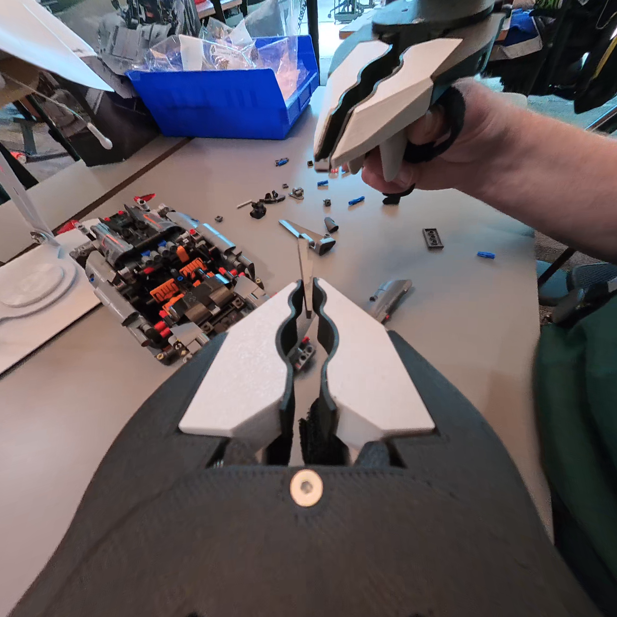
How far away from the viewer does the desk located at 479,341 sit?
0.222 meters
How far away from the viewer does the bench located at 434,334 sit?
0.229 meters
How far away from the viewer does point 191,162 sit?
0.457 meters
